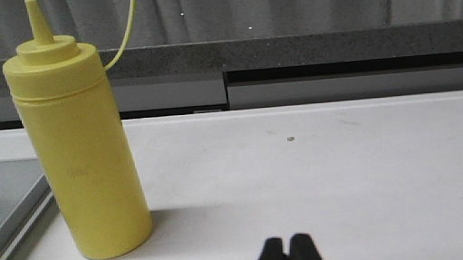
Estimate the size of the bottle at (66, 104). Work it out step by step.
True size ~ 20.1 cm
Edges: (26, 0), (124, 253)
Size in the image = sqrt((124 - 26)**2 + (253 - 0)**2) = 271 px
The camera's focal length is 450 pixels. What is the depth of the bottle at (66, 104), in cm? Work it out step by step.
Depth = focal length * true size / size in the image = 450 * 20.1 / 271 = 33.4 cm
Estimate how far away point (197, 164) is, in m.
0.487
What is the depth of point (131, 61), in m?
0.555
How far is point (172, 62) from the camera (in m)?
0.556
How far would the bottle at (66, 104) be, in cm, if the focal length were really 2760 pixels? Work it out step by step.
Depth = focal length * true size / size in the image = 2760 * 20.1 / 271 = 204.7 cm
